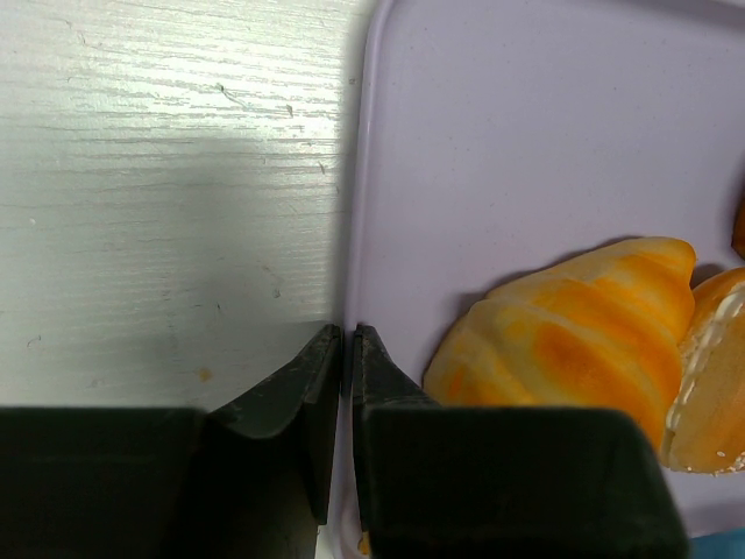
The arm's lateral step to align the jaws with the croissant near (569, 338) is 6 cm right.
